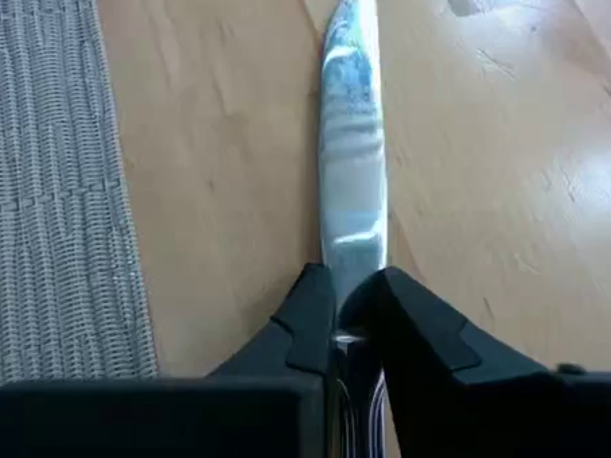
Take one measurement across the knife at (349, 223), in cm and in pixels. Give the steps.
Physical size ~ 1.5 cm
Opposite edges: (321, 224), (387, 222)
Size in pixels = sqrt((387 - 321)**2 + (224 - 222)**2) = 66 px
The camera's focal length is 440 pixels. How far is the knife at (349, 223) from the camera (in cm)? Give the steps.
Depth = focal length * physical size / size in pixels = 440 * 1.5 / 66 = 10.0 cm
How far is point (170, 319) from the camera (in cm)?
8.8
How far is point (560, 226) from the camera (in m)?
0.109
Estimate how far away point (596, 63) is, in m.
0.124
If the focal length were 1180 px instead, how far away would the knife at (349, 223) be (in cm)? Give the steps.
Depth = focal length * physical size / size in pixels = 1180 * 1.5 / 66 = 26.8 cm
